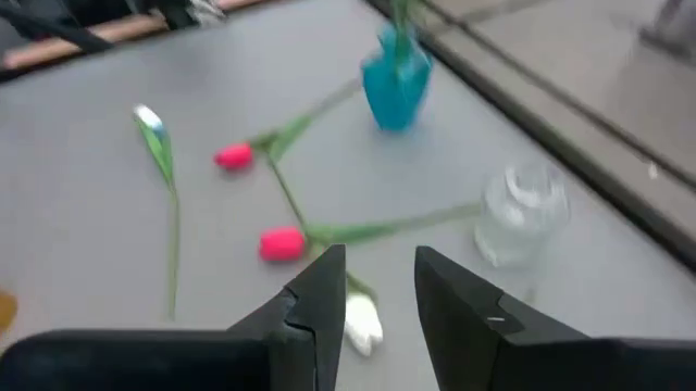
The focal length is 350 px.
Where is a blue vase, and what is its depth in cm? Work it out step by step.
Pixel: (395, 79)
Endpoints: (377, 123), (410, 34)
Size in pixels = sqrt((410 - 377)^2 + (123 - 34)^2) = 95 px
True size ≈ 12.2 cm
Distance from the camera = focal length * true size / size in pixels = 350 * 12.2 / 95 = 44.9 cm
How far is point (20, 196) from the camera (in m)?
0.47
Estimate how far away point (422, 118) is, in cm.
49.1
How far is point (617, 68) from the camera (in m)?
1.53
